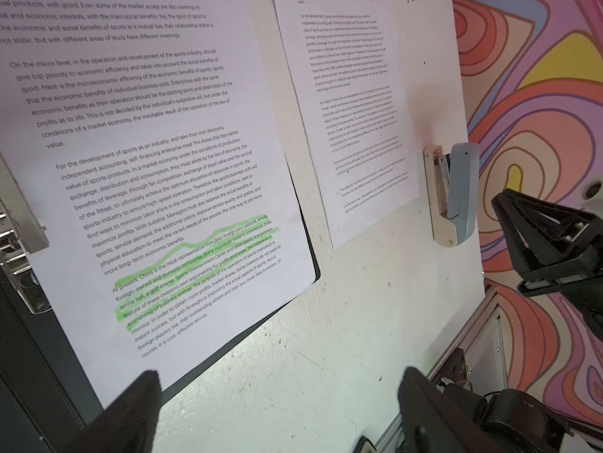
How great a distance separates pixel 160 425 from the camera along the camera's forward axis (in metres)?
0.21

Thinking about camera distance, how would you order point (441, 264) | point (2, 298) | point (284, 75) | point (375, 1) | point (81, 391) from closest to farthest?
point (2, 298), point (81, 391), point (284, 75), point (375, 1), point (441, 264)

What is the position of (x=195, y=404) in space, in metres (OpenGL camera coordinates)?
(-0.091, -0.141, -0.233)

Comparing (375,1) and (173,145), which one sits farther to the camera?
(375,1)

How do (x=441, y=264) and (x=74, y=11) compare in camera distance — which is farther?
(x=441, y=264)

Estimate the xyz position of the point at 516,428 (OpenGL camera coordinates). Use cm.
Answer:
(27.6, -24.4, -39.6)

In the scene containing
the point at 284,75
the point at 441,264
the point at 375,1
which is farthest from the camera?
the point at 441,264

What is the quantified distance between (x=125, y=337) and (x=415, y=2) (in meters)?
0.55

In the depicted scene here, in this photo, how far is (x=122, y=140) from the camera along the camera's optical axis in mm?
193

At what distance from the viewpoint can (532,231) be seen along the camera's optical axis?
0.32 meters

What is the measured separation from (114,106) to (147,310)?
0.463 feet

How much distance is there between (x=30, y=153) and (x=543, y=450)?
0.60m

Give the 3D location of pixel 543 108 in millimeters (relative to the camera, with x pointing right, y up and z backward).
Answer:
(419, 193, -539)

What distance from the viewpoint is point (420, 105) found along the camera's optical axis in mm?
459

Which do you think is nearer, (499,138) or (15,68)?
(15,68)

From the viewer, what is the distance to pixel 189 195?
226mm

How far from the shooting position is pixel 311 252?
314 millimetres

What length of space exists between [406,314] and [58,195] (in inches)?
17.38

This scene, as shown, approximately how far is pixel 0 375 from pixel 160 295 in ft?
0.32

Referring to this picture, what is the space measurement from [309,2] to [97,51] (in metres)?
0.22

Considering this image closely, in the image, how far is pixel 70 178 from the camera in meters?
0.17

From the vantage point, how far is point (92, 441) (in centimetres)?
6.0

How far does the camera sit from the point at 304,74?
304 mm
